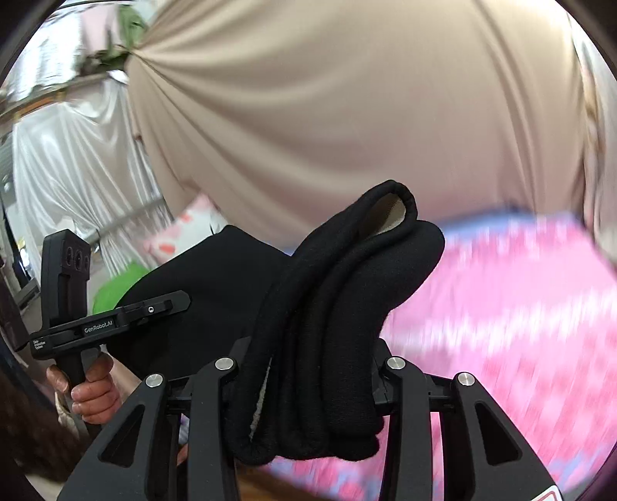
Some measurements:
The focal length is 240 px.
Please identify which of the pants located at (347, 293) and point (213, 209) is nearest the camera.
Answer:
I'd say the pants located at (347, 293).
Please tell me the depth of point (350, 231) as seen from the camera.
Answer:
10 centimeters from the camera.
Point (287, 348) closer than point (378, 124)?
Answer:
yep
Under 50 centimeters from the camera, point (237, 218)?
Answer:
nope
